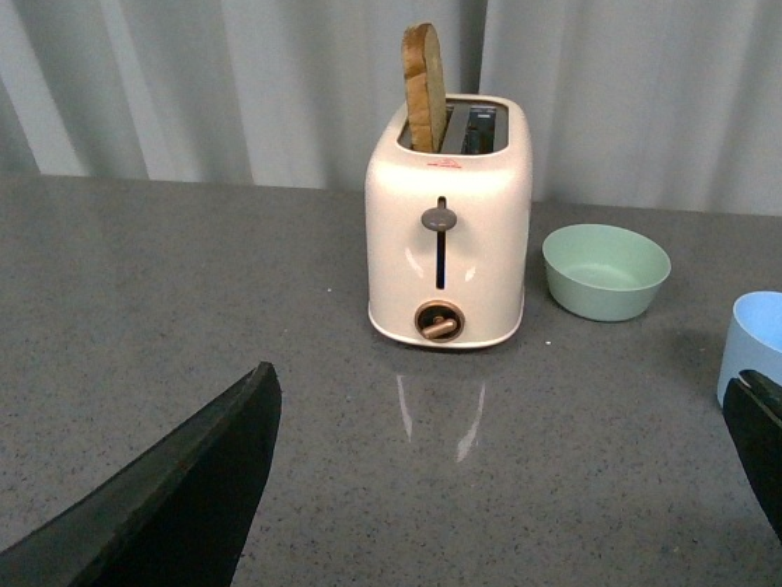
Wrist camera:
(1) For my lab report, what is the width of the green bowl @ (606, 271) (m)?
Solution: roughly 0.115 m
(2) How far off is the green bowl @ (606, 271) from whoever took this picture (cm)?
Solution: Close to 58.6 cm.
